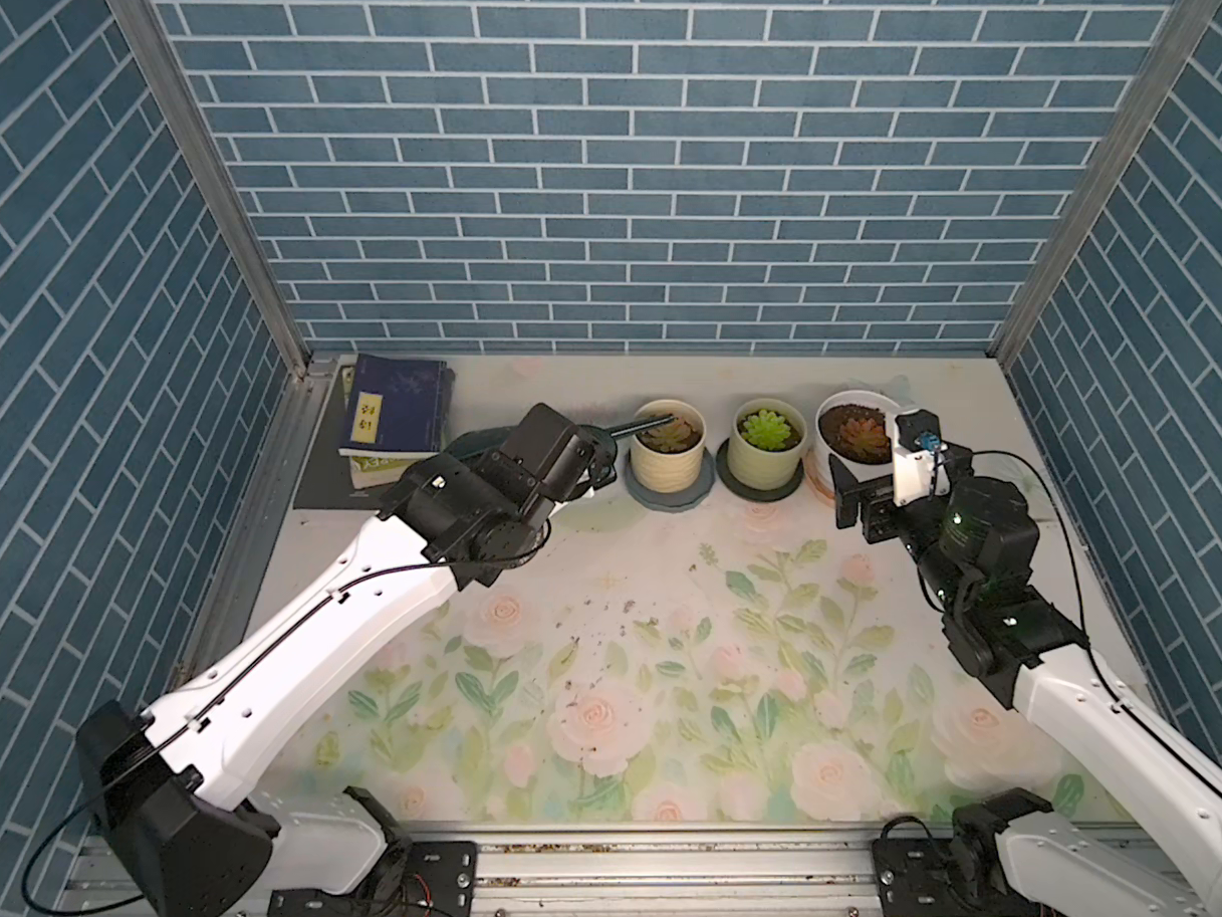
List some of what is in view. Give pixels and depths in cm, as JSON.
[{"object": "dark blue book", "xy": [382, 384], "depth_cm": 108.7}]
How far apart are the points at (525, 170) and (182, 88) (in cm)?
42.4
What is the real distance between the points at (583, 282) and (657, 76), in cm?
34.3
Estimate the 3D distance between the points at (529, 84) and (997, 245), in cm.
72.4
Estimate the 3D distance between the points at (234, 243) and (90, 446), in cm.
39.4
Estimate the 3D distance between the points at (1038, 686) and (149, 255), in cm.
101.9
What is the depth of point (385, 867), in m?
0.654
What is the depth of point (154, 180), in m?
0.895
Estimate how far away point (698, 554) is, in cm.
100.0
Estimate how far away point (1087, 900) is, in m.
0.555
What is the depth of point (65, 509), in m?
0.747
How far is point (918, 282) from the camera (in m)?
1.165
